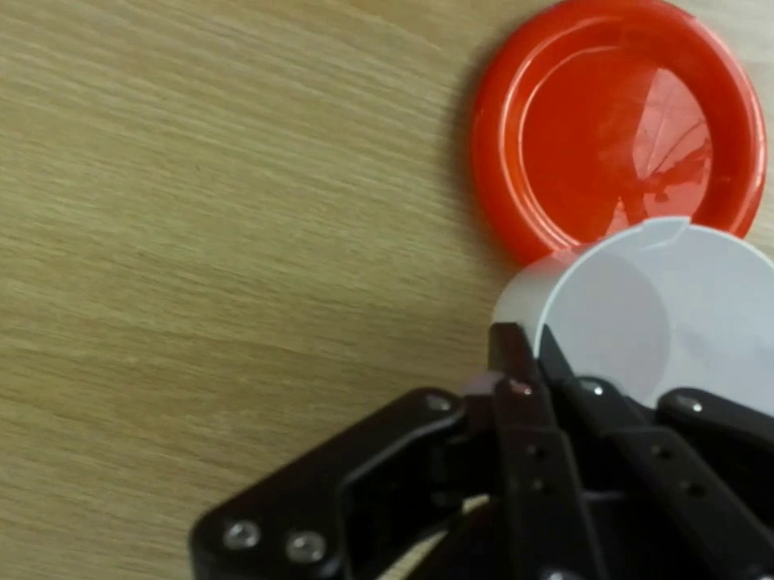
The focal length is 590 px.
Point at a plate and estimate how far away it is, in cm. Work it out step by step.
Position in the image: (579, 154)
Endpoints: (469, 143), (759, 104)
Apparent size = √((759 − 469)² + (143 − 104)²) = 293 px
Real size ≈ 13.2 cm
Depth = focal length × real size ÷ apparent size = 590 × 13.2 ÷ 293 = 26.6 cm
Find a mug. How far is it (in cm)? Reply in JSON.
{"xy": [741, 313], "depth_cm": 18.9}
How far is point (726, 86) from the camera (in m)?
0.261
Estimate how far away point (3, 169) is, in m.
0.221
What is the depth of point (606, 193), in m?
0.256
